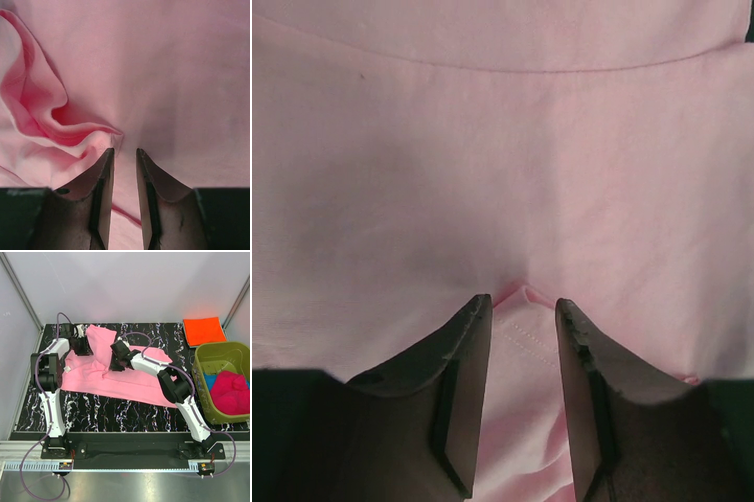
(1) Depth to the pink fabric at (506, 157), please. Tell me briefly.
Solution: Roughly 0.152 m.
(2) Estimate depth: the point at (650, 338). Tell me briefly.
Solution: About 0.204 m.
(3) Compute the depth of the point at (350, 36) in camera coordinates. Tell me briefly.
Solution: 0.124 m.
(4) hey which is further back, the point at (714, 149) or the point at (298, 84)
Tell me briefly.
Solution: The point at (714, 149).
(5) Report the depth value at the point at (284, 106). Answer in a sentence.
Solution: It's about 0.123 m away.
(6) Checking: how far is the point at (284, 65) from my camera right now? Tell me briefly.
Solution: Maybe 0.121 m.
